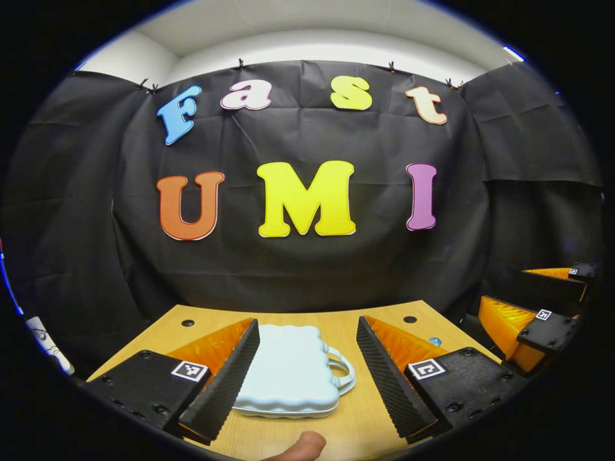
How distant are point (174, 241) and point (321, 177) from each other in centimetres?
63.4

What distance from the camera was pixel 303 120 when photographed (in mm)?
643

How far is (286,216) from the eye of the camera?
687 mm

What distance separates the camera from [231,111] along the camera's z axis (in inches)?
24.64

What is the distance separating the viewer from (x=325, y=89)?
0.622 m

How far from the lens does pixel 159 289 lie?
28.05 inches

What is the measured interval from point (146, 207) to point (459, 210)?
4.422ft

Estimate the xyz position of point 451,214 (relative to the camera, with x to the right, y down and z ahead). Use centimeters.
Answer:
(60.9, -8.0, 71.1)

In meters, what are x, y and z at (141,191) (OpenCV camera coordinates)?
(-0.718, -0.195, 0.654)

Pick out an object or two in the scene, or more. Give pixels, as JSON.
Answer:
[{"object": "wooden table", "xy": [352, 422]}]

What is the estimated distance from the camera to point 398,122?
0.657 m

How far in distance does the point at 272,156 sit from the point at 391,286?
2.359 feet

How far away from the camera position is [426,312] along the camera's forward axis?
0.615 m

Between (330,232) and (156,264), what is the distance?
751 millimetres

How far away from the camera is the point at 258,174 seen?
0.676m
